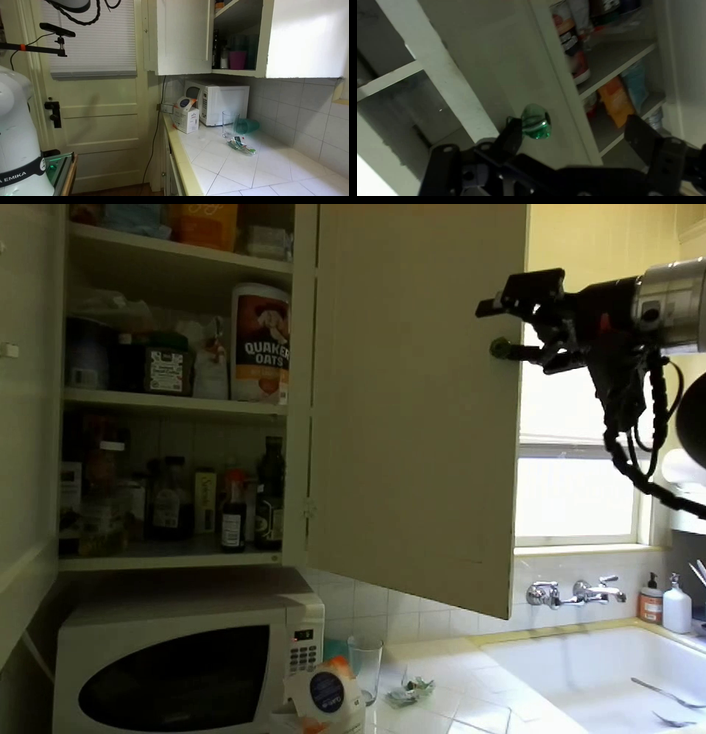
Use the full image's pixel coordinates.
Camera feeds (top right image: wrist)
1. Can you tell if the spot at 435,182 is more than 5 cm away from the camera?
Yes.
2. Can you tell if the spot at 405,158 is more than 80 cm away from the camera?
No.
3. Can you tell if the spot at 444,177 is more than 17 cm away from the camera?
No.
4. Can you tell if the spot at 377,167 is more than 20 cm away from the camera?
Yes.
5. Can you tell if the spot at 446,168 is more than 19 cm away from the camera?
No.
